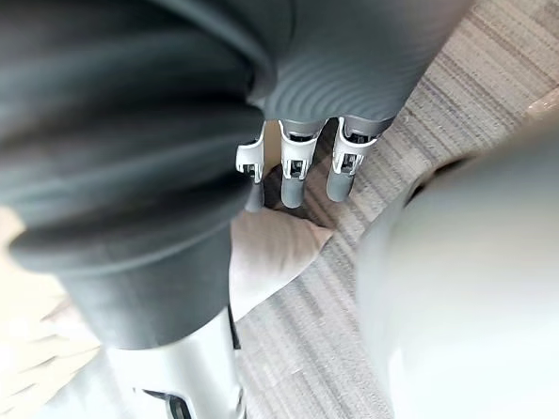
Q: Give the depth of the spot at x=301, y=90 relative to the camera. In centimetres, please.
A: 9.0 cm
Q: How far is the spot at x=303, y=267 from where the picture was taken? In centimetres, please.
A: 62.9 cm
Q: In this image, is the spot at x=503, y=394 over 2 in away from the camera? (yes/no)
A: yes
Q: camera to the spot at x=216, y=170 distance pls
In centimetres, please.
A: 6.4 cm
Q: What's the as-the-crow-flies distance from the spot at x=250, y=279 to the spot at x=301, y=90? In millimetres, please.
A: 458 mm
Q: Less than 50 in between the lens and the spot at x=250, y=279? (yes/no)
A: yes
